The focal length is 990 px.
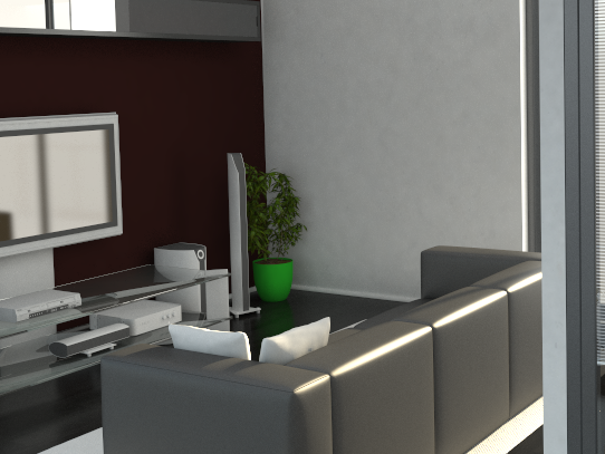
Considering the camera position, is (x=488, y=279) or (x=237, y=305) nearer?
(x=488, y=279)

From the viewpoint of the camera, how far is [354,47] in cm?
746

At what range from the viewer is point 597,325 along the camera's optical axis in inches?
75.0

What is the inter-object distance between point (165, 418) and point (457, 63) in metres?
4.12

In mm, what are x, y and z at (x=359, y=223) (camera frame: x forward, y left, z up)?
(7647, -445, 27)

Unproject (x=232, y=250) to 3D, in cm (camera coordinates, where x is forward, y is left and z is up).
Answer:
(723, 50, -16)

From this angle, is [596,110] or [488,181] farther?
[488,181]

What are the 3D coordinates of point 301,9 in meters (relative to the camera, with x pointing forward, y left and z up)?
(7.69, 0.01, 1.71)

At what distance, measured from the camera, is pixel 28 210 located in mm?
5990

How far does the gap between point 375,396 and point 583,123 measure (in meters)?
2.07

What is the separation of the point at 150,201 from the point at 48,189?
1.08m

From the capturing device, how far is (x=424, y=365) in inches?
159

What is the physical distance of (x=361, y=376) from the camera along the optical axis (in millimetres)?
3653

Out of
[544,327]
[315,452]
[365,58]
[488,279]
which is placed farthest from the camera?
[365,58]

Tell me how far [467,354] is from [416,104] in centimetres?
321

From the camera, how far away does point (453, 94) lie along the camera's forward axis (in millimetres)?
7021

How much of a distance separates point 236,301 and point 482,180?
1980 millimetres

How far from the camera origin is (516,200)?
22.5 feet

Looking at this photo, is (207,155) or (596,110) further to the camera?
(207,155)

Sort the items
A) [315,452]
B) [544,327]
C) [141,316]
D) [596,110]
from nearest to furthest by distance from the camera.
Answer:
[596,110] → [544,327] → [315,452] → [141,316]

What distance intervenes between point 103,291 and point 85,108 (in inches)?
48.7

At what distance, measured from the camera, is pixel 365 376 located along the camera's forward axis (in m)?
3.68

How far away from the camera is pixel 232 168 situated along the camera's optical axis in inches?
280
